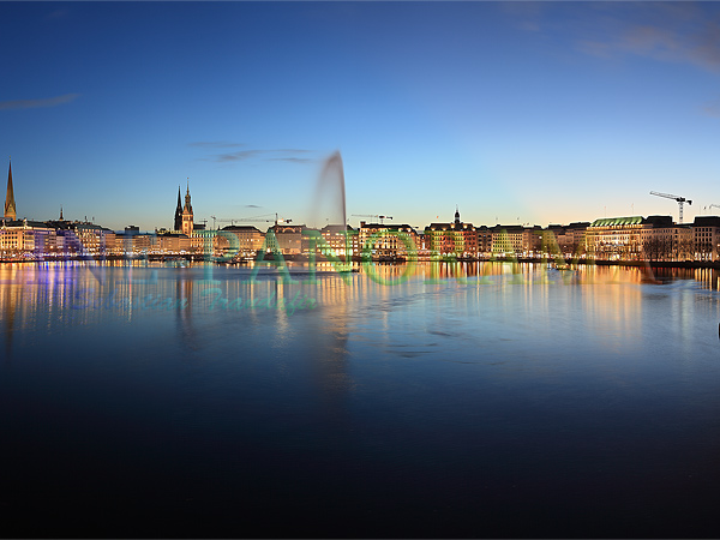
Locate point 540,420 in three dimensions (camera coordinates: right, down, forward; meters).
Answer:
(4.08, 3.55, 21.50)

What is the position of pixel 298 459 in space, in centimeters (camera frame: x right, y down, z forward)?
(-125, 365, 1674)

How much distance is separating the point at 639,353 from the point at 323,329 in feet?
47.2

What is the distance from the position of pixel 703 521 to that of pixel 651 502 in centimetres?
91

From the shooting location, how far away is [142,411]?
21.0 metres

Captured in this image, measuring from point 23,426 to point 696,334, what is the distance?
33.4 meters

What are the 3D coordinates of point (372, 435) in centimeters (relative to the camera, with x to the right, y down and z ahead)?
(18, 362, 1930)

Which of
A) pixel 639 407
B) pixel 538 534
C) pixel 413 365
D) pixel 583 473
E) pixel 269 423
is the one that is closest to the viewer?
pixel 538 534

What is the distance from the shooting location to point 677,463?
17749mm

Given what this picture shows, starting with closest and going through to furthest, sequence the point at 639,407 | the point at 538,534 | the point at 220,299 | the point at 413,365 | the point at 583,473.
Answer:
the point at 538,534 < the point at 583,473 < the point at 639,407 < the point at 413,365 < the point at 220,299

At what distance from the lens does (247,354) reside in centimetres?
3230

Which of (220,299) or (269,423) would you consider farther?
(220,299)

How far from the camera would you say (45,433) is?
58.8 feet

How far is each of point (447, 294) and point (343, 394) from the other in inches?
2137

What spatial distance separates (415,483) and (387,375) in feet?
41.3

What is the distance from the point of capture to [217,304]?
6094cm

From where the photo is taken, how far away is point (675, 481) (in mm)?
16423

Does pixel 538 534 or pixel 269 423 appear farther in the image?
pixel 269 423

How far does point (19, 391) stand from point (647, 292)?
70.1 m

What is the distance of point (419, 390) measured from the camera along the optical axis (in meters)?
25.4

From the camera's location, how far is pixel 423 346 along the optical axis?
3666 cm

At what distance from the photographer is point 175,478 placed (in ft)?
49.5
